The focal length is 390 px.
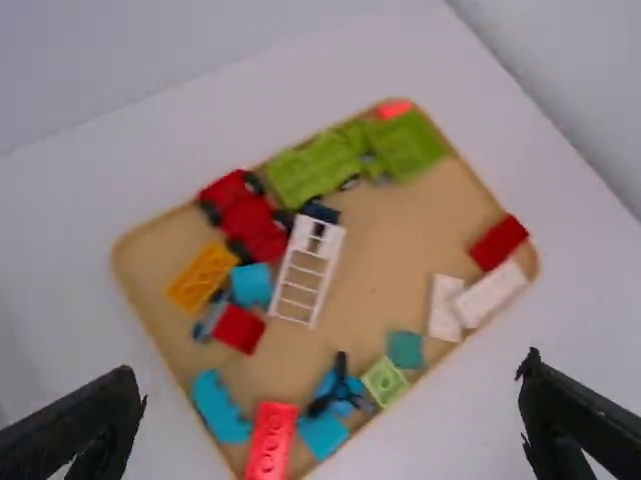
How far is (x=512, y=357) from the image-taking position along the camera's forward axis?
1.326ft

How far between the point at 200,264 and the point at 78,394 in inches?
11.31

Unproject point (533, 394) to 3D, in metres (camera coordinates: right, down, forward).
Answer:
(0.047, 0.035, 0.089)

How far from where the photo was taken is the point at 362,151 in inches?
16.75

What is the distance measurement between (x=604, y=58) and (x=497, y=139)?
0.479 feet

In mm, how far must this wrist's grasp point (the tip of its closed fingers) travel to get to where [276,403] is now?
262

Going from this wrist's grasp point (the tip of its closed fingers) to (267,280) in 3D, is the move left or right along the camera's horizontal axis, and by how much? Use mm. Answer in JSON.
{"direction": "left", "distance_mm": 55}

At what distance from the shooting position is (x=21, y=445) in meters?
0.060

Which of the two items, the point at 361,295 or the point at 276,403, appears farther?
the point at 361,295

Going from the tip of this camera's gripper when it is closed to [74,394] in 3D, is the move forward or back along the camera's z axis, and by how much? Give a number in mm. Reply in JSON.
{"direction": "back", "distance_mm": 19}

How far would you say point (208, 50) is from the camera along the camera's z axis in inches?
16.79

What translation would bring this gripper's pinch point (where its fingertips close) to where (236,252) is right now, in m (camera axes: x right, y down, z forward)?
(-0.086, -0.026, 0.266)

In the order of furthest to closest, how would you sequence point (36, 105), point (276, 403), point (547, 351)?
point (547, 351)
point (36, 105)
point (276, 403)

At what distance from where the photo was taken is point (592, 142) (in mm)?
517

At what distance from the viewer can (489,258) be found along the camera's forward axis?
0.411m

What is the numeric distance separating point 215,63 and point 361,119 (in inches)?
7.07

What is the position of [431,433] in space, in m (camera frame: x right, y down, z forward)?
(0.096, 0.179, 0.365)

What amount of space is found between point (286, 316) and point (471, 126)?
33.6 centimetres

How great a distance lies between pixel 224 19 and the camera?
0.405 metres

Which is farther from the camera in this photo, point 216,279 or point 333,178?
point 333,178

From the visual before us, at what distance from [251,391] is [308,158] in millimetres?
233

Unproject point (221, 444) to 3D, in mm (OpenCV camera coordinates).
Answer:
(-90, 169, 327)

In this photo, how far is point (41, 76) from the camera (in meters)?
0.340

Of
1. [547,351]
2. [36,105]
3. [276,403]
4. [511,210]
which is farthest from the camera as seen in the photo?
[511,210]

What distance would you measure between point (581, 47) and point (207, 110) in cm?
45.4

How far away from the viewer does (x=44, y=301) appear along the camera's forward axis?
343mm

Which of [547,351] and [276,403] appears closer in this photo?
[276,403]
